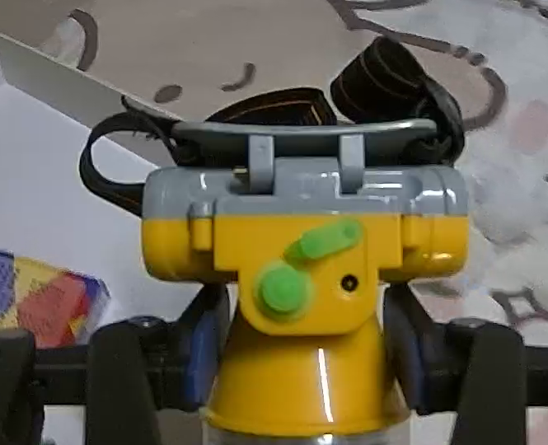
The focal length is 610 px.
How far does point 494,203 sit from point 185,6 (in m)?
0.300

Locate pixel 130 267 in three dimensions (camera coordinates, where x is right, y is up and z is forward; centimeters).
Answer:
(-8.2, -2.7, 35.0)

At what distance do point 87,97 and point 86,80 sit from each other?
0.56 inches

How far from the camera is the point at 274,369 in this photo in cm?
11.6

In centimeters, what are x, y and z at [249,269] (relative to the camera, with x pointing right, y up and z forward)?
(-0.5, -0.9, 11.3)

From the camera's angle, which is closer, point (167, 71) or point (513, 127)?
point (513, 127)

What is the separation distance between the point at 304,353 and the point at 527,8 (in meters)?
0.421

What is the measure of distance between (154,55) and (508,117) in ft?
0.884

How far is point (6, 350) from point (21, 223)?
30.6 centimetres

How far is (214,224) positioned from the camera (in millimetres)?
116

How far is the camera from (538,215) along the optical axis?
1.157ft

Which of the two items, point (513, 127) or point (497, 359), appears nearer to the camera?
point (497, 359)

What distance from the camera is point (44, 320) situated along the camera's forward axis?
305 millimetres

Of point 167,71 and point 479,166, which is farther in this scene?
point 167,71

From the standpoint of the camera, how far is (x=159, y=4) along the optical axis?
0.488 meters

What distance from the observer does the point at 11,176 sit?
0.391m

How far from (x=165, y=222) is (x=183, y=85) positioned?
13.39 inches

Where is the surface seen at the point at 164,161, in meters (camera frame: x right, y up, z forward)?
(-0.069, 0.038, 0.386)

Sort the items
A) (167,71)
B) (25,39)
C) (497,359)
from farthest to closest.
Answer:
1. (25,39)
2. (167,71)
3. (497,359)

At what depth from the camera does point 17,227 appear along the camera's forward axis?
0.367 meters

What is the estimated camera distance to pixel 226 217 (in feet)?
0.379

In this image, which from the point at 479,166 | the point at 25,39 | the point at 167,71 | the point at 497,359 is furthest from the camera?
the point at 25,39

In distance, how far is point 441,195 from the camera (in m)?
0.124
